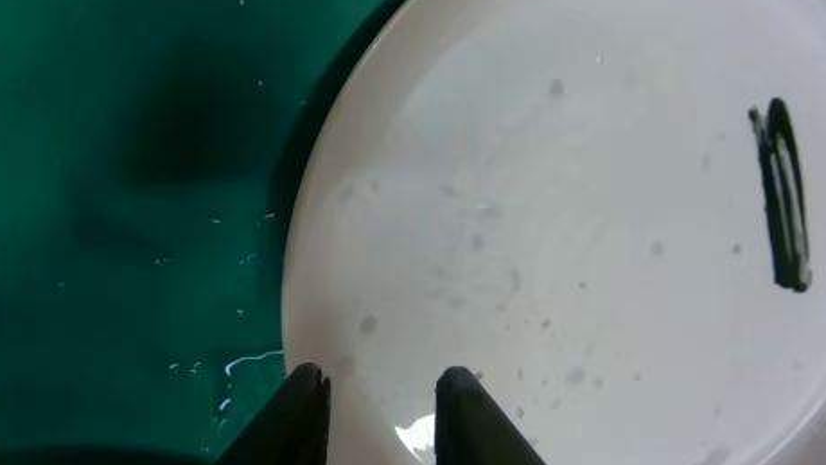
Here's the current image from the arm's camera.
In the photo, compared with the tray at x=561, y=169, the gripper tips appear lower.
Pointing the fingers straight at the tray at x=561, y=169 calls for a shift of 2 inches to the right and 0 inches up.
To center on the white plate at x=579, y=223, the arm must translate right.
